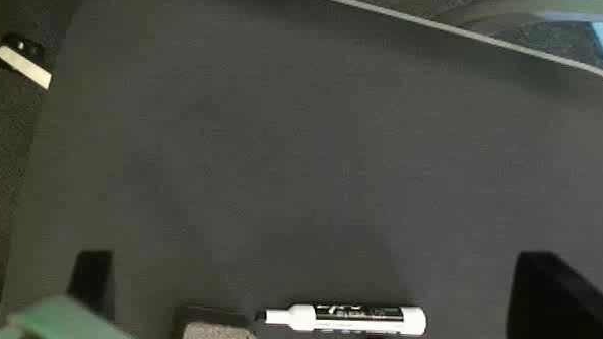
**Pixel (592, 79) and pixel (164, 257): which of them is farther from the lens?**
pixel (592, 79)

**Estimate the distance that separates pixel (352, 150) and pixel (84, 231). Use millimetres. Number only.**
183

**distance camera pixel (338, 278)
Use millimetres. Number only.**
519

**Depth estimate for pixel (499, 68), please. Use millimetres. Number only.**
524

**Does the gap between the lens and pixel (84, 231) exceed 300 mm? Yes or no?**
yes

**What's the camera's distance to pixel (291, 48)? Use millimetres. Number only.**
471

